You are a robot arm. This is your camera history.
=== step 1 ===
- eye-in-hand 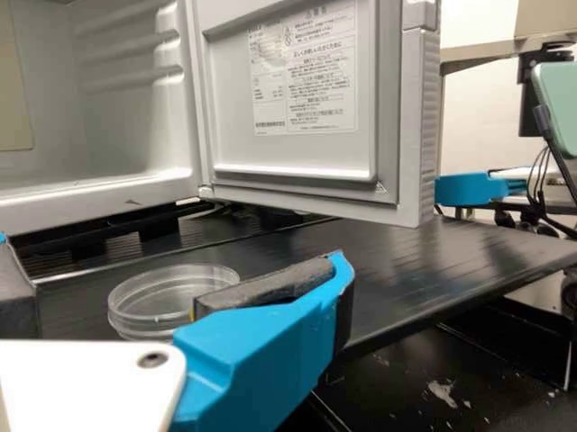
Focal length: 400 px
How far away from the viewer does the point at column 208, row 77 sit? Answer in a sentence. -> Measured from the camera, the point at column 208, row 77 is 20.1 in away.
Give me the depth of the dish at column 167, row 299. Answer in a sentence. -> The dish at column 167, row 299 has a depth from the camera of 12.3 in.
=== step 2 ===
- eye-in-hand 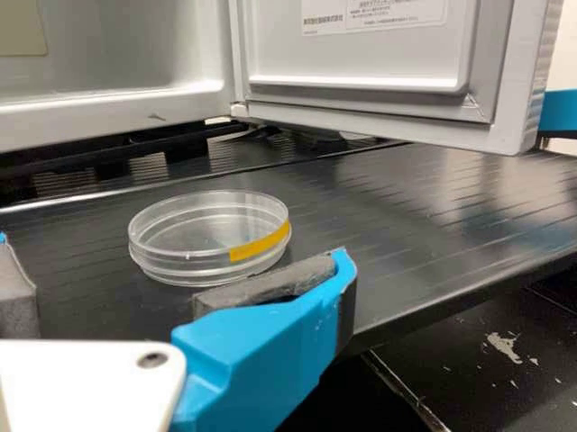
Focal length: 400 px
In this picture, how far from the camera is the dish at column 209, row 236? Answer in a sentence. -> Along the camera's viewing axis, the dish at column 209, row 236 is 9.9 in out.
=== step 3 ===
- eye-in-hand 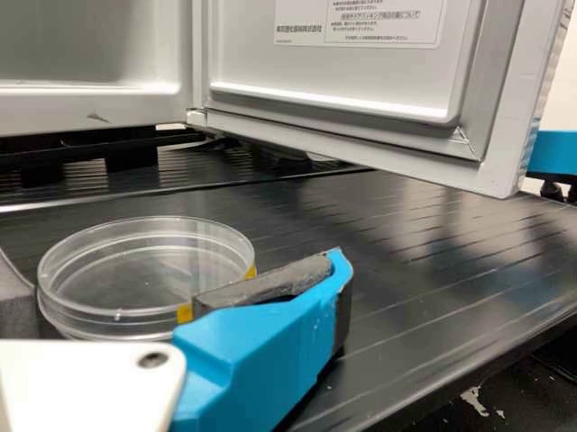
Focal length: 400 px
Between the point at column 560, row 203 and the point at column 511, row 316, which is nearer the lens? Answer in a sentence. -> Between the point at column 511, row 316 and the point at column 560, row 203, the one that comes first in depth is the point at column 511, row 316.
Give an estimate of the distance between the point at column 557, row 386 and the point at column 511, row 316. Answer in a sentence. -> The distance of the point at column 557, row 386 from the point at column 511, row 316 is about 9.7 in.
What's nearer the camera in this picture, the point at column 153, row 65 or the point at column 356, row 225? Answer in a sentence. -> Between the point at column 153, row 65 and the point at column 356, row 225, the one closer to the camera is the point at column 356, row 225.
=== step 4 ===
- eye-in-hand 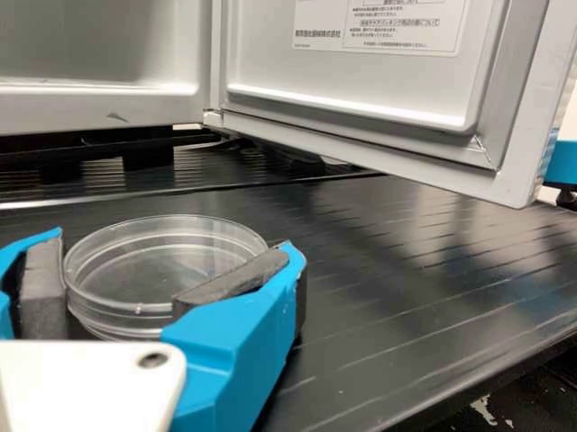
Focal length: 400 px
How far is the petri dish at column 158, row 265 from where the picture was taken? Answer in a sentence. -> The distance from the camera to the petri dish at column 158, row 265 is 8.3 in.
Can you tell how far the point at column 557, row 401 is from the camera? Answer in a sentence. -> Looking through the camera, the point at column 557, row 401 is about 14.1 in away.
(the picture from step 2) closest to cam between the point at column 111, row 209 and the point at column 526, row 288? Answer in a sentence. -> Of the point at column 111, row 209 and the point at column 526, row 288, the camera is closer to the point at column 111, row 209.
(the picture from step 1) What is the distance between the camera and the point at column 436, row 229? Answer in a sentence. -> Seen from the camera, the point at column 436, row 229 lies at a depth of 18.9 in.
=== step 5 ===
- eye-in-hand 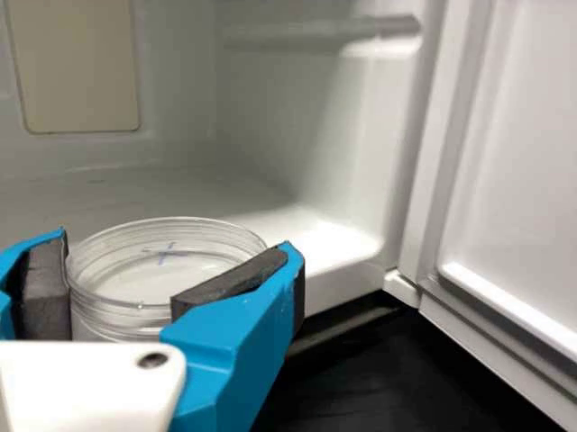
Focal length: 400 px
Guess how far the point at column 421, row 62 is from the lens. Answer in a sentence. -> The distance between the lens and the point at column 421, row 62 is 9.0 in.
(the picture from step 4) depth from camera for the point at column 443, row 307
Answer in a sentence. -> The depth of the point at column 443, row 307 is 8.1 in.
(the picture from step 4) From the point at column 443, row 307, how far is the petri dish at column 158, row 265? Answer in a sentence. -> The 3D distance between the point at column 443, row 307 and the petri dish at column 158, row 265 comes to 5.8 in.
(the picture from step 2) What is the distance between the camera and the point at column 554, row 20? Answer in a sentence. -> From the lens, the point at column 554, row 20 is about 9.6 in away.
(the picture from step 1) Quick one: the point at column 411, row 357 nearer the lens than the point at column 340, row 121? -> no
